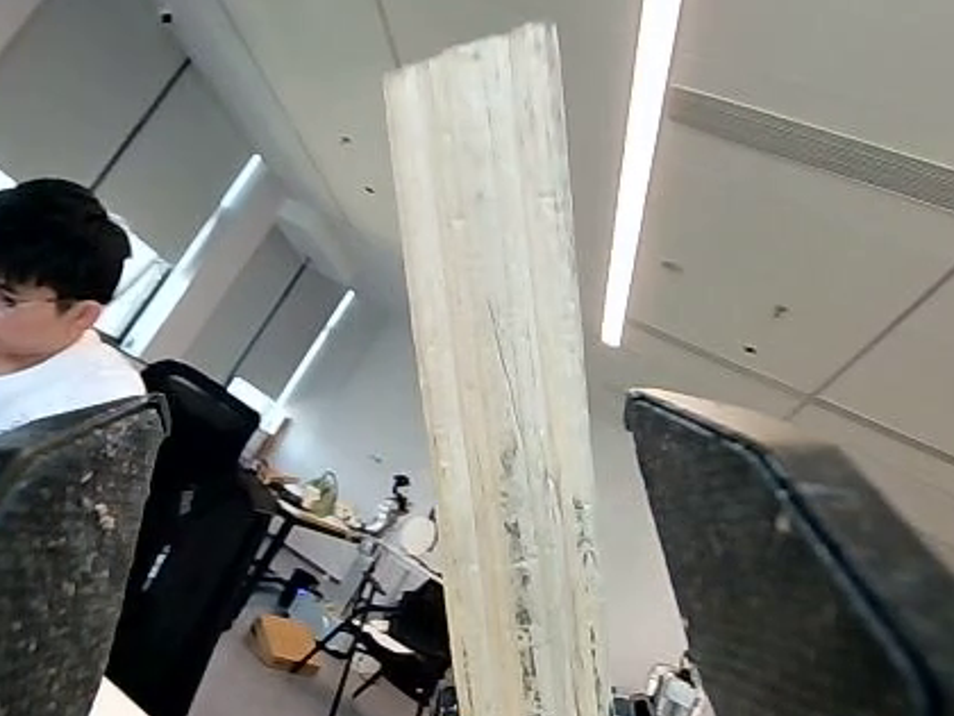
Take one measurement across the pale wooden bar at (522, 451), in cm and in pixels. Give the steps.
Physical span ≈ 2.6 cm
Edge pixels: (431, 460), (589, 445)
Span in pixels = √((589 − 431)² + (460 − 445)²) = 159 px
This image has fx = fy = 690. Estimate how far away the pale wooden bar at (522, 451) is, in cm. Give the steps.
Distance = focal length × physical span ÷ span in pixels = 690 × 2.6 ÷ 159 = 11.3 cm
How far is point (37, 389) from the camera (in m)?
0.997
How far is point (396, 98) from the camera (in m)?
0.113
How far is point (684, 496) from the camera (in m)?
0.083
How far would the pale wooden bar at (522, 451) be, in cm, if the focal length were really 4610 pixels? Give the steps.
Distance = focal length × physical span ÷ span in pixels = 4610 × 2.6 ÷ 159 = 75.4 cm
